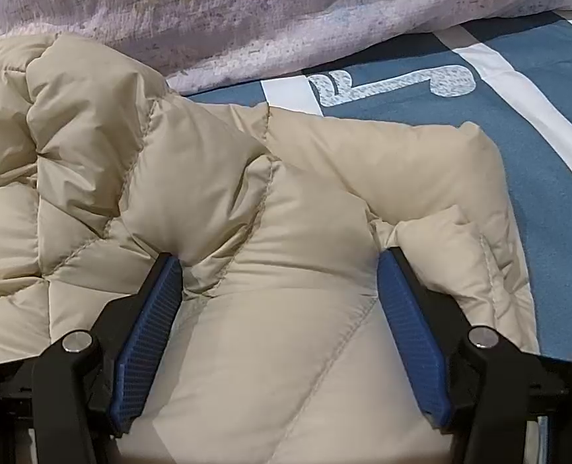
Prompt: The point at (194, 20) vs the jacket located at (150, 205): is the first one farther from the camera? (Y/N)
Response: Y

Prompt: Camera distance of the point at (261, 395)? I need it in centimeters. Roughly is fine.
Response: about 9 centimeters

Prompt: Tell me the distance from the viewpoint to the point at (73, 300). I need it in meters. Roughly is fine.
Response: about 0.10 meters

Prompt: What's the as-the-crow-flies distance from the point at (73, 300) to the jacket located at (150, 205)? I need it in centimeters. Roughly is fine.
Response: about 4 centimeters

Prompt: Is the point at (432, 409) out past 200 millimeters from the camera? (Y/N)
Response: N

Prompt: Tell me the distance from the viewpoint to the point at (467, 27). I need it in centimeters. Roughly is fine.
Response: about 25 centimeters

